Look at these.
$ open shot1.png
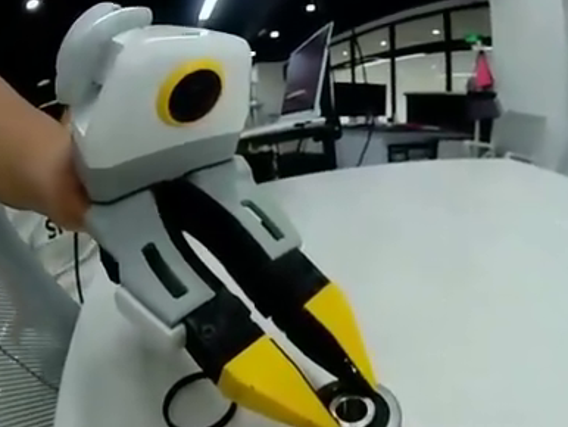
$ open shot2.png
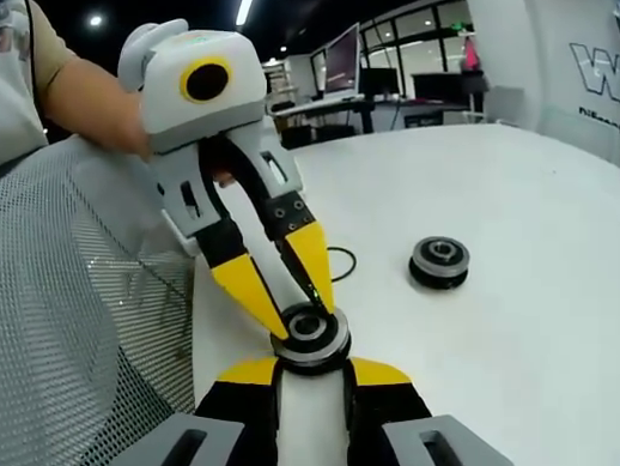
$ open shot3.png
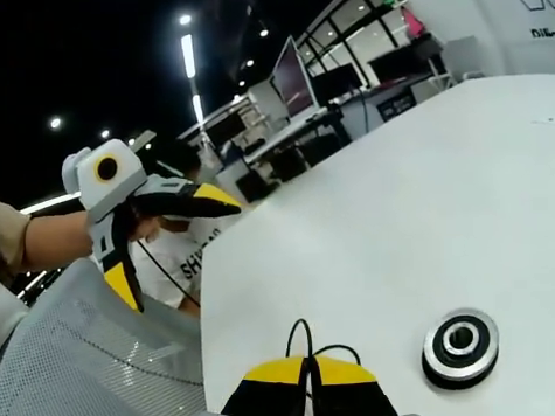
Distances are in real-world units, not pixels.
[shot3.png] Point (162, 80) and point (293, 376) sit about 13.1 feet from each other.
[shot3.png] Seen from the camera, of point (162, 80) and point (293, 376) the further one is point (162, 80).
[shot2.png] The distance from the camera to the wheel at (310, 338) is 0.4 feet.
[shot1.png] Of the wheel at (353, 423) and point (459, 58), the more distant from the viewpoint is point (459, 58).
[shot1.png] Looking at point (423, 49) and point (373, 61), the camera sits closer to point (423, 49).
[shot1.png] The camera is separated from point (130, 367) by 0.6 feet.
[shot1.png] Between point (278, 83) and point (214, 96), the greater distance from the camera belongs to point (278, 83).
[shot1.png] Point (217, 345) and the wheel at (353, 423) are 0.2 feet apart.
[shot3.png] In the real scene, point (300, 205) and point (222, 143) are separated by 11.3 feet, point to point.
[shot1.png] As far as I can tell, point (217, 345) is 0.3 feet from the camera.
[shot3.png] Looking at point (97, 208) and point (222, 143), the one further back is point (222, 143).
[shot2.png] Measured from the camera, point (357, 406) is 0.2 feet away.
